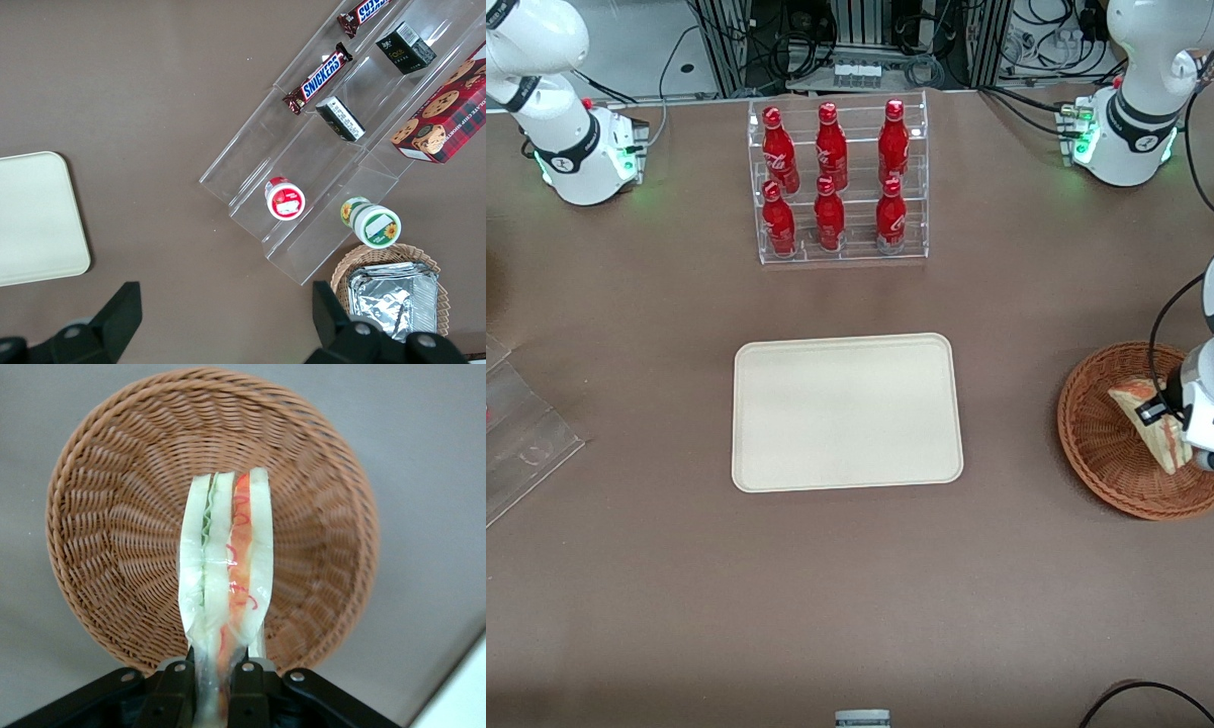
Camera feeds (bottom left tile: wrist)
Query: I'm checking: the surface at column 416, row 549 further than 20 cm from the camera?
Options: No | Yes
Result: Yes
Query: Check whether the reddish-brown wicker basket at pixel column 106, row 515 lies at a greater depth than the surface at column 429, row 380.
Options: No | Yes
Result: Yes
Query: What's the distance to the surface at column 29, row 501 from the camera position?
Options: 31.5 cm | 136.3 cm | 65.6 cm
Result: 31.5 cm
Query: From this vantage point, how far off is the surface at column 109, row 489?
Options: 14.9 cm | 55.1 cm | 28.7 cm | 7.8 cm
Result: 28.7 cm
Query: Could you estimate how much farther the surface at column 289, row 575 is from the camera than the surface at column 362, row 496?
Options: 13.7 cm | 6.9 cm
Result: 6.9 cm
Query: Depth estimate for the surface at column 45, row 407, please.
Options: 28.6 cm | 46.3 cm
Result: 28.6 cm
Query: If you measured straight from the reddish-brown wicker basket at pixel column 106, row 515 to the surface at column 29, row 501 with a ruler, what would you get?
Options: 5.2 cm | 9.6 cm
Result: 9.6 cm
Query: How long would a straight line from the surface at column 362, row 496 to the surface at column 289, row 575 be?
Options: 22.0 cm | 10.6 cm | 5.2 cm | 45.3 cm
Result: 10.6 cm
